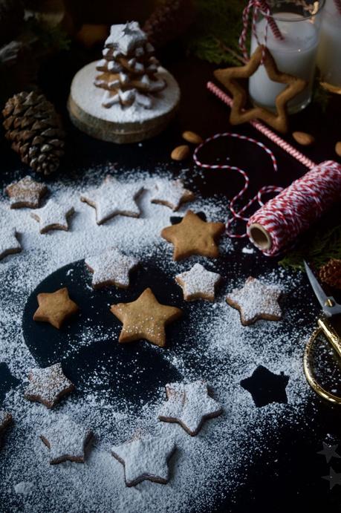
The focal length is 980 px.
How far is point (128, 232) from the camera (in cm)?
93.0
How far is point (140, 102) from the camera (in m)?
0.995
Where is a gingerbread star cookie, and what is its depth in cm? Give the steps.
Pixel: (145, 318)
Edge pixels: (118, 318), (181, 314)
Size in the image = √((181 − 118)² + (318 − 314)²) = 63 px
Actual size ≈ 5.5 cm
Depth = focal length × actual size / size in the image = 980 × 5.5 / 63 = 85.6 cm
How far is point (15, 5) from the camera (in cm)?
100.2
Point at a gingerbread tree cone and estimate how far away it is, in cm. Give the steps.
Pixel: (128, 68)
Edge pixels: (125, 23), (131, 105)
Size in the image = √((131 − 125)² + (105 − 23)²) = 82 px
Actual size ≈ 8.3 cm
Depth = focal length × actual size / size in the image = 980 × 8.3 / 82 = 99.2 cm
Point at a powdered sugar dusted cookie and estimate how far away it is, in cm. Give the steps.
Pixel: (145, 459)
Edge pixels: (119, 462), (172, 453)
Size in the image = √((172 − 119)² + (462 − 453)²) = 54 px
Actual size ≈ 4.2 cm
Depth = focal length × actual size / size in the image = 980 × 4.2 / 54 = 76.2 cm
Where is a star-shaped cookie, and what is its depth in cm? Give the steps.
Pixel: (242, 96)
Edge pixels: (215, 70), (286, 109)
Size in the image = √((286 − 215)² + (109 − 70)²) = 81 px
Actual size ≈ 8.2 cm
Depth = focal length × actual size / size in the image = 980 × 8.2 / 81 = 99.2 cm
